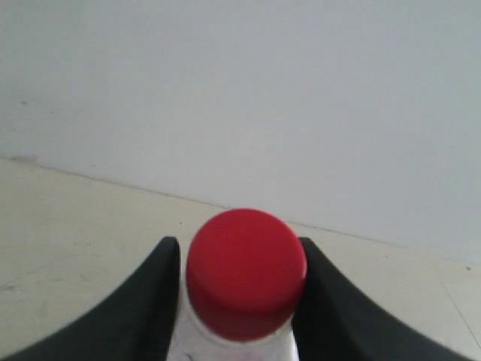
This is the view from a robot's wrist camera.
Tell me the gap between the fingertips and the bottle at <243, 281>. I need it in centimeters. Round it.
3 centimeters.

